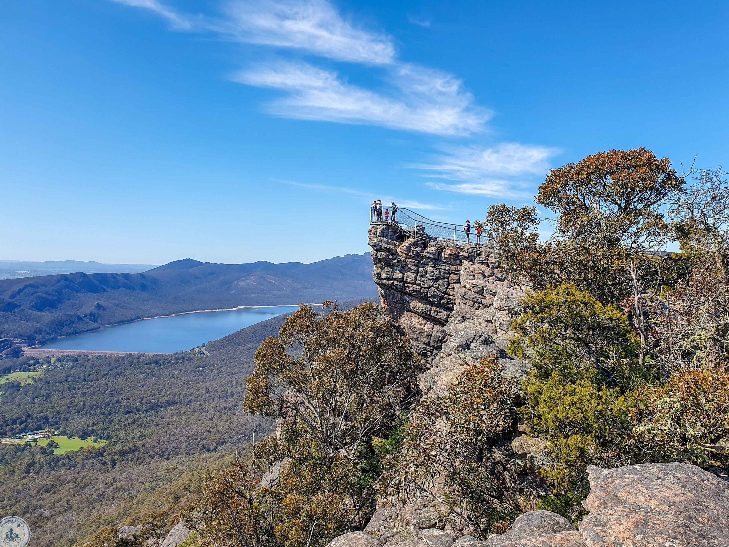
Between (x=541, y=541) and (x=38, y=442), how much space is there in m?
107

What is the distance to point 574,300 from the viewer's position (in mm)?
10224

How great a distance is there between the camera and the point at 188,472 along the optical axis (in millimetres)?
52494

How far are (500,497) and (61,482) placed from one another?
258 feet

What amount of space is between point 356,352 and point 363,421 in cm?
380

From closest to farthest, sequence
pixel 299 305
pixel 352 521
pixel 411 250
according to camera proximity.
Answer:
1. pixel 352 521
2. pixel 299 305
3. pixel 411 250

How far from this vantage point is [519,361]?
12.7 m

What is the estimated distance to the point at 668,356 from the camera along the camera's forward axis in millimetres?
9452

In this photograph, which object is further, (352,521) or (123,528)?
(123,528)

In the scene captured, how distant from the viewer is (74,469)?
6447 centimetres

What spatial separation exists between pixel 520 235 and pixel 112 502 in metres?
66.9

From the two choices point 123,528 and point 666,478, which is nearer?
point 666,478

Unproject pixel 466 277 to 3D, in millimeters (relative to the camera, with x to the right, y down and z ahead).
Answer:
(6387, 290, 22357)

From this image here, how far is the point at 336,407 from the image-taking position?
70.2 ft

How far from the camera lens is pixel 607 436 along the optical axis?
8433 mm

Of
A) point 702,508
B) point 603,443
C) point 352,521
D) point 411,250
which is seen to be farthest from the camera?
point 411,250

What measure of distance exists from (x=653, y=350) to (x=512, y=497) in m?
5.91

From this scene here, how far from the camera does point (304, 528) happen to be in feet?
38.1

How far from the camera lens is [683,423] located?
23.4 feet

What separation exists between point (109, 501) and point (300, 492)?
2289 inches

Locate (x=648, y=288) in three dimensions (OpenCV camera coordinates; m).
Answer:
(10.32, 0.58, 12.94)

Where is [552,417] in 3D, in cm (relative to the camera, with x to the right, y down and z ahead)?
(477, 368, 903)

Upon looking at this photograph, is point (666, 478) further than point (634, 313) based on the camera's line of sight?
No
